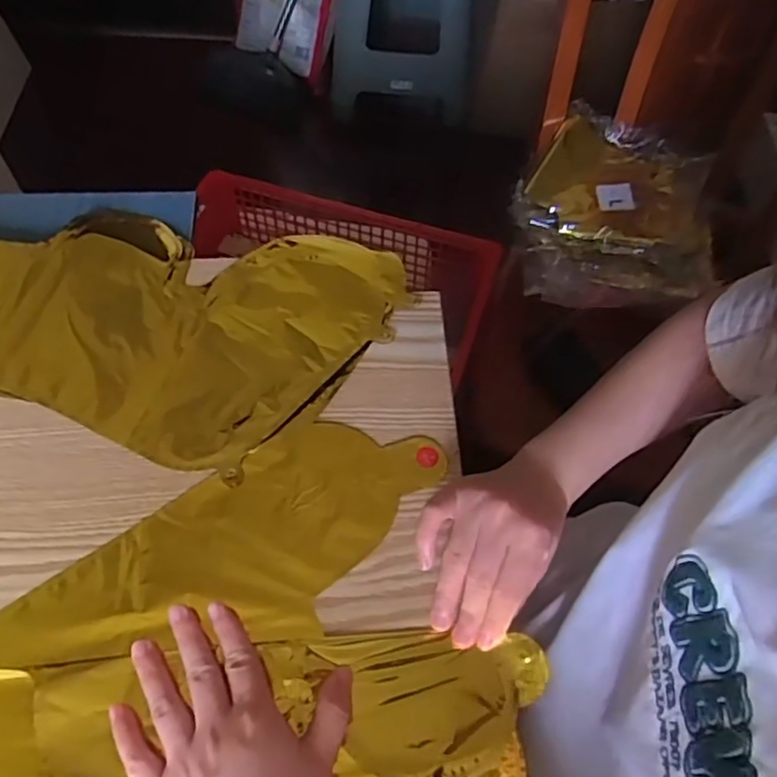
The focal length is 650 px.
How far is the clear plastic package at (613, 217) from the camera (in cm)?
87.8
